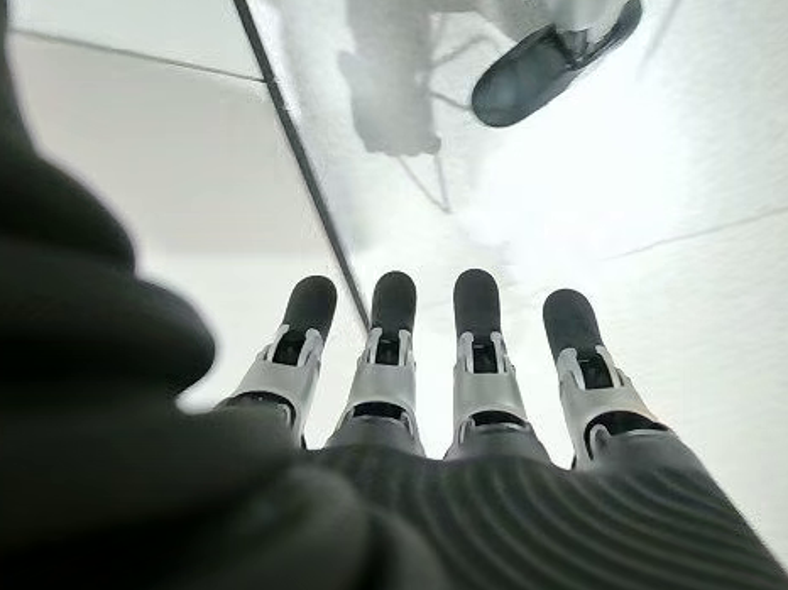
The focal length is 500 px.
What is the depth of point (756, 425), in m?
0.556
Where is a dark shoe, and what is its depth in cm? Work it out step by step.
Pixel: (535, 71)
Opposite edges: (538, 31), (573, 78)
Apparent size = sqrt((573 - 538)**2 + (78 - 31)**2) = 59 px
Physical size ~ 5.4 cm
Distance = focal length * physical size / apparent size = 500 * 5.4 / 59 = 45.8 cm
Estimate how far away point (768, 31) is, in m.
0.442
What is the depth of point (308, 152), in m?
0.578
